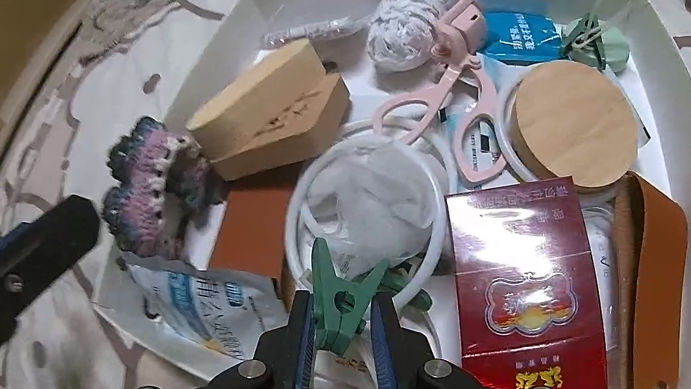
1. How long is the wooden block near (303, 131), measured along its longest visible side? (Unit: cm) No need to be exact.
Looks like 7 cm.
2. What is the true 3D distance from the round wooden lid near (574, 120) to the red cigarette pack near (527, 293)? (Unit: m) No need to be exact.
Straight line: 0.08 m.
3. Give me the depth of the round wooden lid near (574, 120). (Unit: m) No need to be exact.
That's 0.13 m.
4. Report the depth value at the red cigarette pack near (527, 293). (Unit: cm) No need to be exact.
Close to 11 cm.
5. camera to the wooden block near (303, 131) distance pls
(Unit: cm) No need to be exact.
Looks like 16 cm.
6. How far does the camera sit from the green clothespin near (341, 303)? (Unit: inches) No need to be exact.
5 in.
